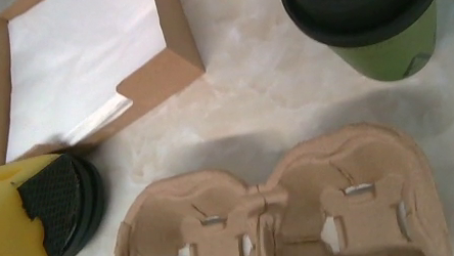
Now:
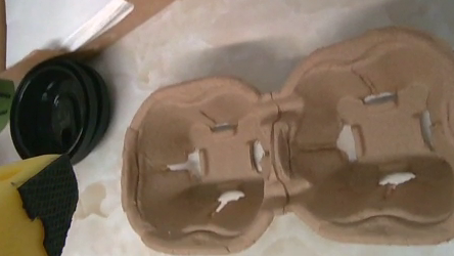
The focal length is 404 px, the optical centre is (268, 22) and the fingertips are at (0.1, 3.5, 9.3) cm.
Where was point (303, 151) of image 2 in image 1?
[287, 243]
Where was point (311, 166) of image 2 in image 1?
out of view
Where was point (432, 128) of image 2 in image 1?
[406, 218]
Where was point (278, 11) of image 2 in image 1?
[266, 106]
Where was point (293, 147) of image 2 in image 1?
[278, 240]
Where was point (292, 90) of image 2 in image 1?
[277, 183]
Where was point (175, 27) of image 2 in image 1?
[170, 121]
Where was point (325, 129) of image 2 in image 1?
[309, 221]
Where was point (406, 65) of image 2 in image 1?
[379, 157]
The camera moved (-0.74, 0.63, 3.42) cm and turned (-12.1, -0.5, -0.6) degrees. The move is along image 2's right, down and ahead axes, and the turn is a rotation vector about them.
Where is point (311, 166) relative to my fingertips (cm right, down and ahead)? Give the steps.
Match in image 1: out of view, so can't triangulate
Depth by eye ~ 24.0 cm
Right of the camera = (x - centre x) * depth / focal length = (311 - 268) * 24.0 / 404 = 2.6 cm
Down from the camera = (y - centre y) * depth / focal length = (166 - 22) * 24.0 / 404 = 8.6 cm
Offset = (right, down, depth) - fingertips = (2.6, 8.6, 24.0) - (0.1, 3.5, 9.3) = (2.5, 5.1, 14.7) cm
Between the fingers? no
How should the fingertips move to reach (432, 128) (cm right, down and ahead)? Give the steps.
Match in image 1: (406, 218)
Lens distortion: small
With the camera's turn undone = (406, 218) rotated by (12.1, 0.5, 0.6) degrees = (398, 123)
Parallax in x = 398 - 432 = -34 px
Pixels from centre = 398 - 268 = 130 px
Depth = (focal length * move right - pixels from centre * move ahead) / parallax = (404 * (-0.74) - 130 * 3.42) / (-34) = (-298.96 - 444.6) / (-34) = -743.56 / (-34) = 21.9 cm
Right of the camera = (x - centre x) * depth / focal length = (432 - 268) * 21.9 / 404 = 8.9 cm
Down from the camera = (y - centre y) * depth / focal length = (128 - 22) * 21.9 / 404 = 5.7 cm
Offset = (right, down, depth) - fingertips = (8.9, 5.7, 21.9) - (0.1, 3.5, 9.3) = (8.8, 2.2, 12.6) cm
Between the fingers? no
